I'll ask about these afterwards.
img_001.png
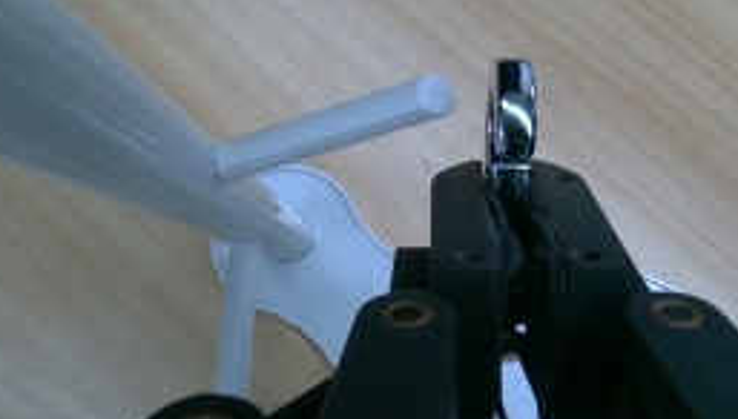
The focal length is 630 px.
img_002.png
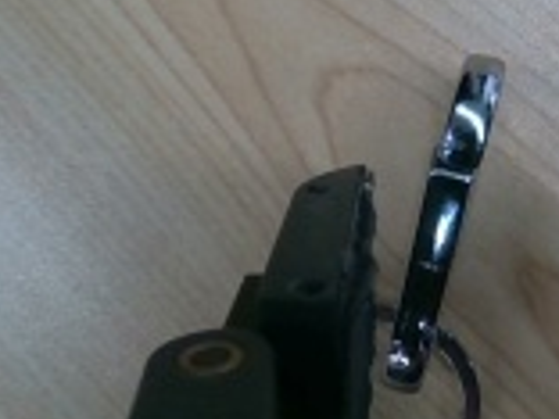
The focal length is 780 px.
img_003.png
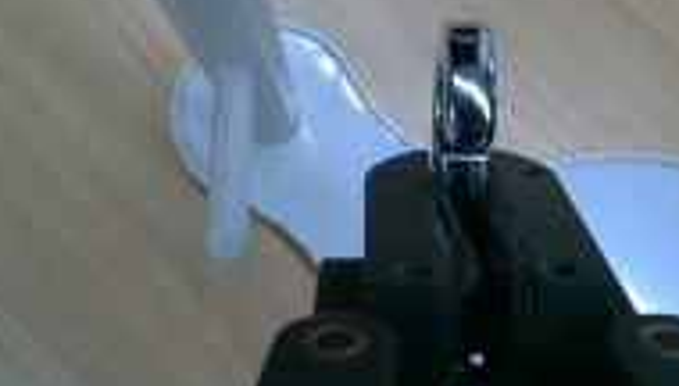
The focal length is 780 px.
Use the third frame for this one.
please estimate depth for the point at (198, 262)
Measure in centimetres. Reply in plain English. The point at (198, 262) has a depth from the camera of 24.5 centimetres.
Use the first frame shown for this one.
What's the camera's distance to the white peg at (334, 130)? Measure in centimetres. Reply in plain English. The white peg at (334, 130) is at a depth of 11.1 centimetres.
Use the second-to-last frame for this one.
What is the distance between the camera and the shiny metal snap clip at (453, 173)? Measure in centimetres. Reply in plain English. The distance from the camera to the shiny metal snap clip at (453, 173) is 8.1 centimetres.
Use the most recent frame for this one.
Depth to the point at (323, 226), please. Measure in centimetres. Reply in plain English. The scene depth at the point at (323, 226) is 23.4 centimetres.
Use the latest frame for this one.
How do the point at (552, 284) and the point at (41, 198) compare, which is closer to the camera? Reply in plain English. The nearer to the camera, of the point at (552, 284) and the point at (41, 198), is the point at (552, 284).
